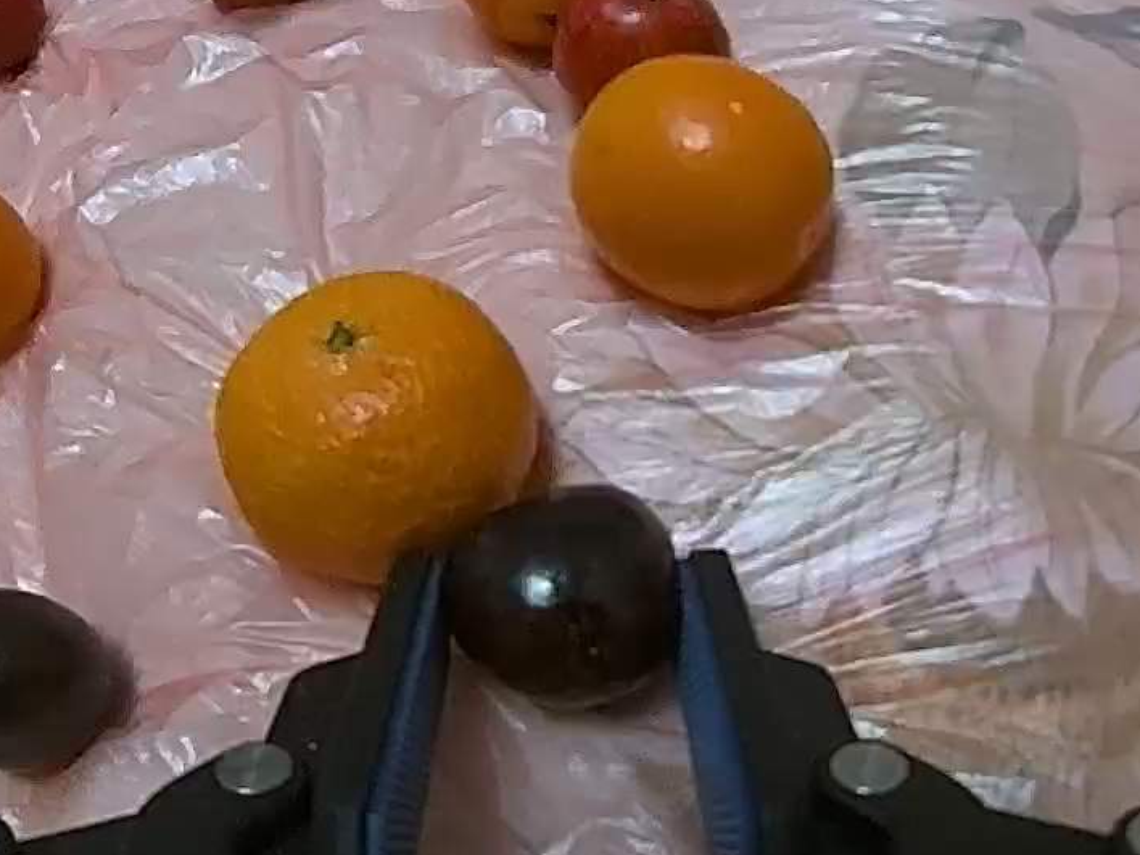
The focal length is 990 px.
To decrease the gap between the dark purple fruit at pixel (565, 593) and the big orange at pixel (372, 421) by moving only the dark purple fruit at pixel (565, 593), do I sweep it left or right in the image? Left
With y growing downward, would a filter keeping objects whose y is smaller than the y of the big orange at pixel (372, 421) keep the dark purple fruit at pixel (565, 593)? No
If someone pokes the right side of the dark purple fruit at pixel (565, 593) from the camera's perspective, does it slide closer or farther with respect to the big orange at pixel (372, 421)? Closer
